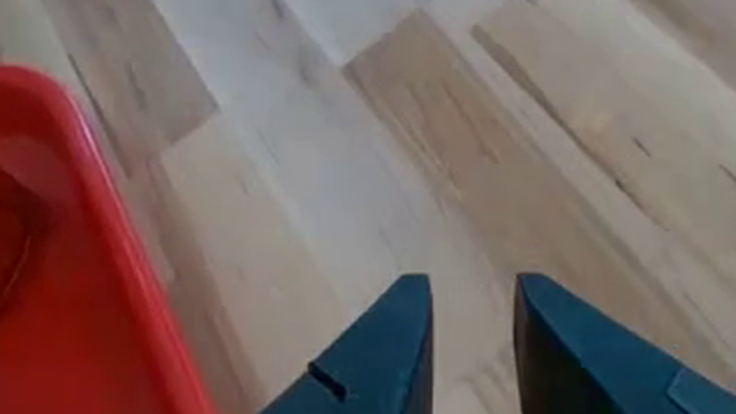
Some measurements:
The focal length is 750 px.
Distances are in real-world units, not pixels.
[INFO] Euclidean pixel (322, 3)–pixel (320, 137): 2.4 in
[INFO] farther one between pixel (480, 17) and pixel (512, 378): pixel (480, 17)
[INFO] camera-to-pixel (630, 135) distance: 9.0 in
[INFO] camera depth of pixel (320, 137): 10.6 in
[INFO] pixel (165, 149) z-depth: 11.5 in
[INFO] Euclidean distance pixel (630, 135) to pixel (144, 248): 6.8 in
